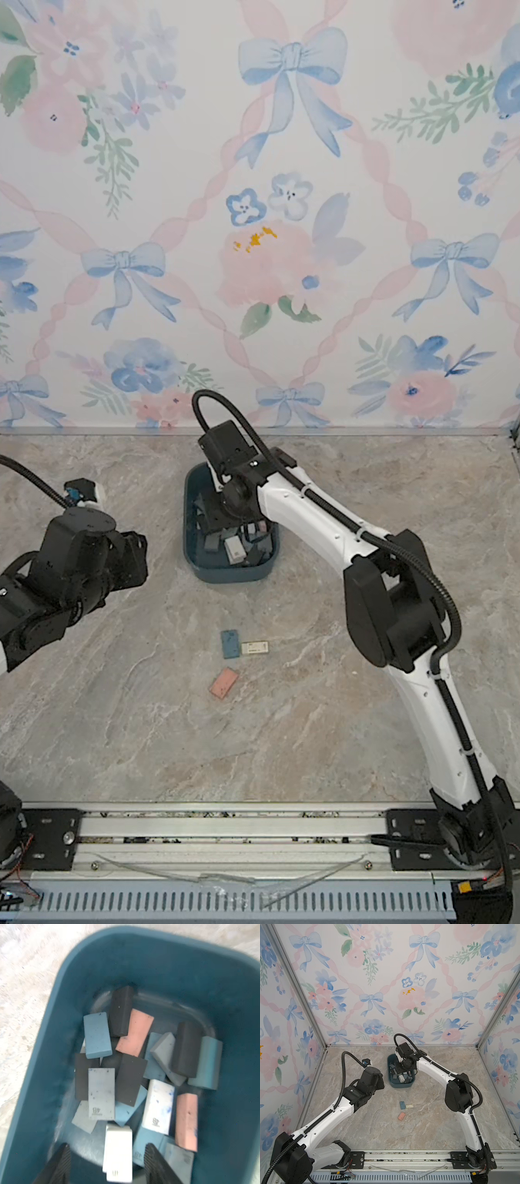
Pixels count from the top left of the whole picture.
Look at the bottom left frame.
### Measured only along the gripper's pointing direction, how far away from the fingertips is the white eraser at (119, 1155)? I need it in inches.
1.3

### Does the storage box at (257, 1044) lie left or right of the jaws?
right

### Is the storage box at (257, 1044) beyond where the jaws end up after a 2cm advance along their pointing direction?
Yes

